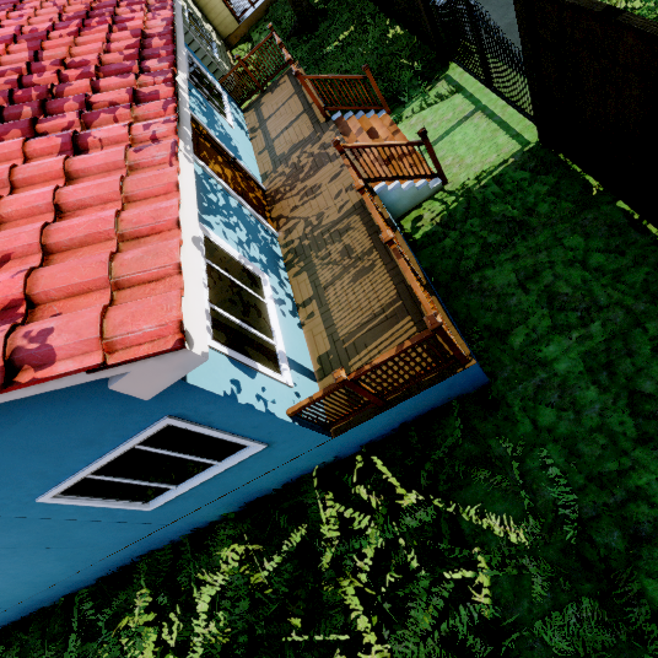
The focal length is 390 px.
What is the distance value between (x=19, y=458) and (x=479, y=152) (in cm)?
754

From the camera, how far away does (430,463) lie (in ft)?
16.2

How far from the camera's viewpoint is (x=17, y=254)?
303 centimetres

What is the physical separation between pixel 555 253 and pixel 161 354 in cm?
512

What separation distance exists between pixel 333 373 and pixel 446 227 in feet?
12.1

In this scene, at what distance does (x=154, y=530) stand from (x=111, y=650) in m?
2.62

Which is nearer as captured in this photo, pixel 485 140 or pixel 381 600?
pixel 381 600

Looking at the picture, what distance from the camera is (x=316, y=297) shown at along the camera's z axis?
6251mm

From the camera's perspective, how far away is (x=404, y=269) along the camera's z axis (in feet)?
14.2

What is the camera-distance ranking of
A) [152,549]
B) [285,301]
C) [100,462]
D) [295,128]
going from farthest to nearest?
1. [295,128]
2. [152,549]
3. [285,301]
4. [100,462]

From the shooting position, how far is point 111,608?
7.02 m

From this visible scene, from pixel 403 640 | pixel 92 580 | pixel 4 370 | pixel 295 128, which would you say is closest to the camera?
pixel 4 370

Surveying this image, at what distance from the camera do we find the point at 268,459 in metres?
5.05

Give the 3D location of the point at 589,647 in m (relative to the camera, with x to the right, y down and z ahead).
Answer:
(2.36, 2.87, 3.62)

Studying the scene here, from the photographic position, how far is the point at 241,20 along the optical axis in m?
15.9

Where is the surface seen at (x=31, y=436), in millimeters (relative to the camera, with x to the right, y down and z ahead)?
(-2495, 895, 3354)

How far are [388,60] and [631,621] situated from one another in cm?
1099

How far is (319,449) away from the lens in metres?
5.24

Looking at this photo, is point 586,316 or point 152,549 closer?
point 586,316

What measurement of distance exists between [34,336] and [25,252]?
1006 millimetres

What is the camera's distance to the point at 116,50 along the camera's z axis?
231 inches

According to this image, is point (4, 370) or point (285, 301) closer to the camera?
point (4, 370)

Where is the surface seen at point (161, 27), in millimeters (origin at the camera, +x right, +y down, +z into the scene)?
(-2726, -4921, 6272)
